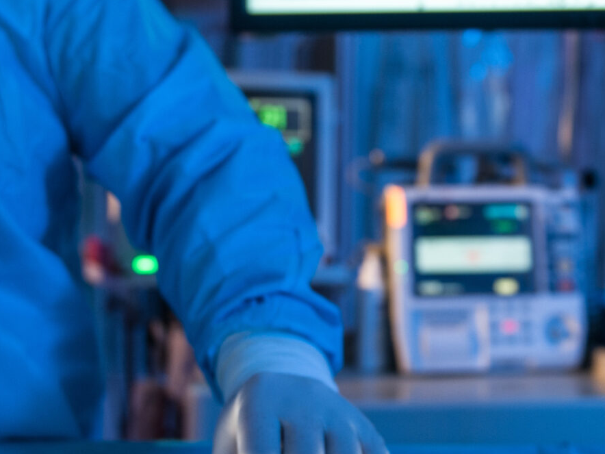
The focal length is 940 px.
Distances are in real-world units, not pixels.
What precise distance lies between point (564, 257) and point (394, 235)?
37 cm

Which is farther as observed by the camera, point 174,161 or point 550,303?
point 550,303

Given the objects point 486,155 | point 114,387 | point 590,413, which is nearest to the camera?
point 590,413

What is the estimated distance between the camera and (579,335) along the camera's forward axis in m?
1.94

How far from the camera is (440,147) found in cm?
204

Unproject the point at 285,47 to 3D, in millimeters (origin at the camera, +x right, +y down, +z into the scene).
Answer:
(-53, -578, 3025)

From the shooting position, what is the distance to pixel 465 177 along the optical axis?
2.16 m

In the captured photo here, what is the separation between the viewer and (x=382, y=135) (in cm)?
294

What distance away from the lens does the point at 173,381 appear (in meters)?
2.26

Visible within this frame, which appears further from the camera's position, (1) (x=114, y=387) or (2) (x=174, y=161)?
(1) (x=114, y=387)

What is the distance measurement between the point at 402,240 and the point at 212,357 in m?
1.14

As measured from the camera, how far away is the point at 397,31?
119 cm

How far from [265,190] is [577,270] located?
1.28m

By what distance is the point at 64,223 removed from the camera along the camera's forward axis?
1.00m

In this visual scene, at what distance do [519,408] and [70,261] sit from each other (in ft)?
3.34

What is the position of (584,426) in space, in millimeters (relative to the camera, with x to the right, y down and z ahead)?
(528, 373, 1737)

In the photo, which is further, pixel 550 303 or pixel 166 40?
pixel 550 303

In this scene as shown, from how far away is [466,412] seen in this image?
1.74m

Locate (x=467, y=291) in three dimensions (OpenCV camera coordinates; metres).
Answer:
(0.34, 0.13, 1.94)

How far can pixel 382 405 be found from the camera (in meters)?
1.72

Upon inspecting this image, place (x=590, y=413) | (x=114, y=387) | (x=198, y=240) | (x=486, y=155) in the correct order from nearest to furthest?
1. (x=198, y=240)
2. (x=590, y=413)
3. (x=486, y=155)
4. (x=114, y=387)

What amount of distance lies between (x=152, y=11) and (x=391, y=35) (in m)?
2.13

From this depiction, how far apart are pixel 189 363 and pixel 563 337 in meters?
0.79
